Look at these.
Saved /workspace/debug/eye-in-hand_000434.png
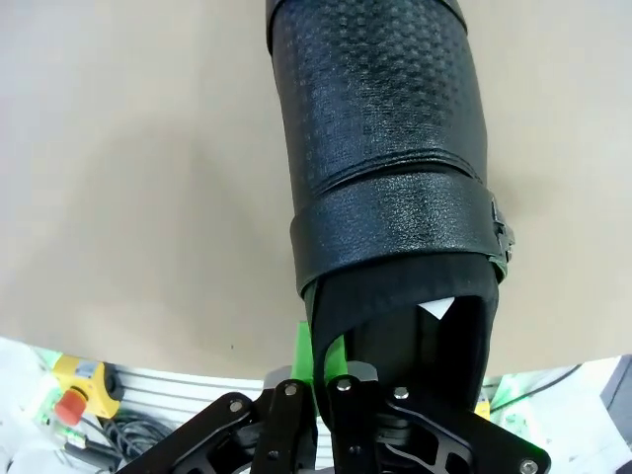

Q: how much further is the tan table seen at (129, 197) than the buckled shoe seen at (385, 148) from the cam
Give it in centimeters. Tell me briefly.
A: Just about 8.3 centimetres.
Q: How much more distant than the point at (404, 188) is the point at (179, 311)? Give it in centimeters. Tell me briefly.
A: Just about 11.7 centimetres.
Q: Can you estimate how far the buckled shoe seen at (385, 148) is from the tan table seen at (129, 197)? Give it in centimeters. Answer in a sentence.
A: They're about 14.9 centimetres apart.
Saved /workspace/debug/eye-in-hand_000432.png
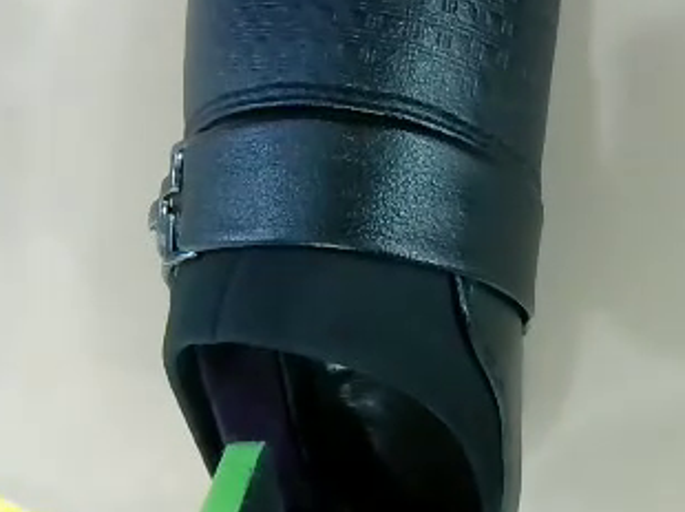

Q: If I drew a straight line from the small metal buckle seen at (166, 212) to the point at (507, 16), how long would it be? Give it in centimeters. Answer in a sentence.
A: I'd say 7.3 centimetres.
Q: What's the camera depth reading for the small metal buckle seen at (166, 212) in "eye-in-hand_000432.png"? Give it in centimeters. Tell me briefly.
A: Looks like 15.2 centimetres.
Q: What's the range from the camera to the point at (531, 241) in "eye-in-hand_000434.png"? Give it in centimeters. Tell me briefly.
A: Maybe 19.0 centimetres.
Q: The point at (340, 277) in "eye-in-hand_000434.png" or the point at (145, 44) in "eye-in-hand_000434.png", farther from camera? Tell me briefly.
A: Farther: the point at (145, 44) in "eye-in-hand_000434.png"
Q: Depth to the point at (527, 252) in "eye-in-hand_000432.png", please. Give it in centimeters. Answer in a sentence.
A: Its depth is about 14.3 centimetres.
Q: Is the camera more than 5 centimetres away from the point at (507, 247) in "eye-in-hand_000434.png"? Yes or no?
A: Yes.
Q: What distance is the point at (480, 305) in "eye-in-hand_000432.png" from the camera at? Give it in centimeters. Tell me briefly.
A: 13.1 centimetres, roughly.
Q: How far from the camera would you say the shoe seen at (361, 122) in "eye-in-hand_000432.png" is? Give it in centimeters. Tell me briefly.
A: Roughly 12.8 centimetres.
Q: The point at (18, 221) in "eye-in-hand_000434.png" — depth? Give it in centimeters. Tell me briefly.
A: 18.4 centimetres or so.
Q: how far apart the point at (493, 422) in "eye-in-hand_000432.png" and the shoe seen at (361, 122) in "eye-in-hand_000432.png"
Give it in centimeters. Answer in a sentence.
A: It's about 5.5 centimetres.
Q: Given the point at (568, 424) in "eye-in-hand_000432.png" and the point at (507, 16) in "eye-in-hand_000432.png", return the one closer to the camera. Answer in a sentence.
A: Pretty sure it's the point at (507, 16) in "eye-in-hand_000432.png".
